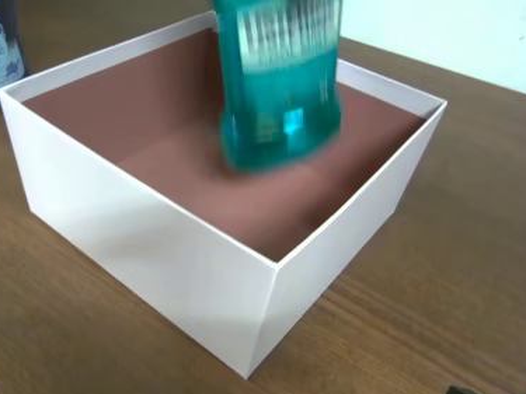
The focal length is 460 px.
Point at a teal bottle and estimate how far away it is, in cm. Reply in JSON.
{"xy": [278, 34], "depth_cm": 23.4}
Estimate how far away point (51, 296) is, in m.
0.275
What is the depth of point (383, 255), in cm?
31.6
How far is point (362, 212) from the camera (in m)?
0.255
